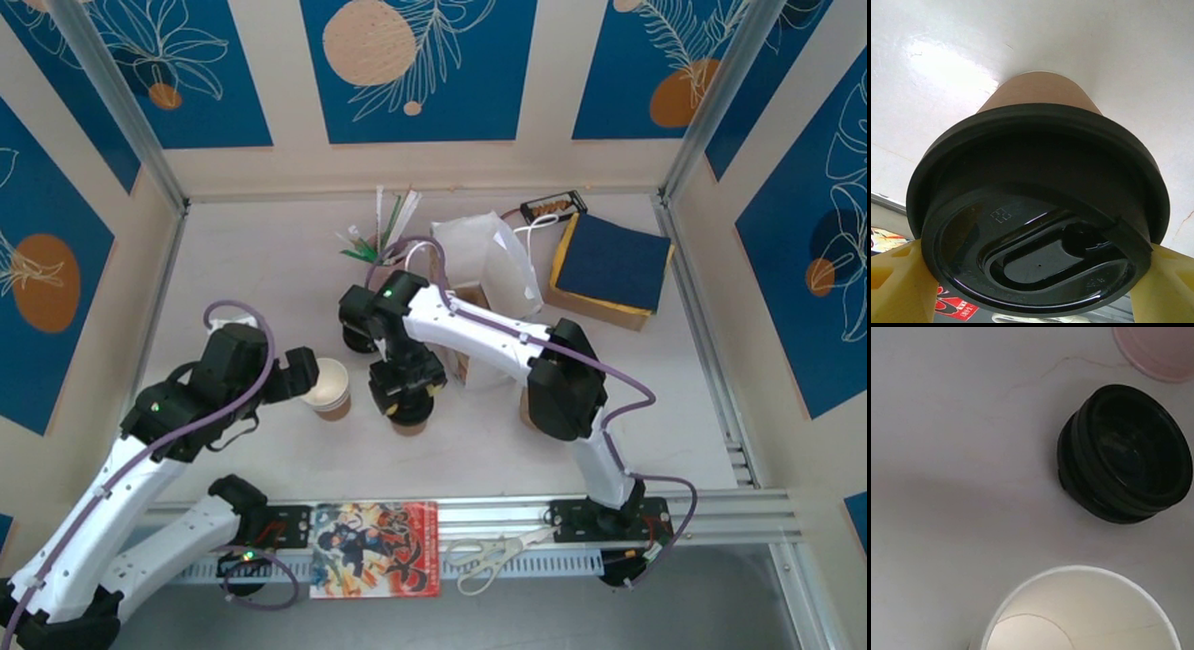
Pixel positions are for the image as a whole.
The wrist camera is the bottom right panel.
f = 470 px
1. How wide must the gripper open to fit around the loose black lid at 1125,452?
Approximately 8.6 cm.
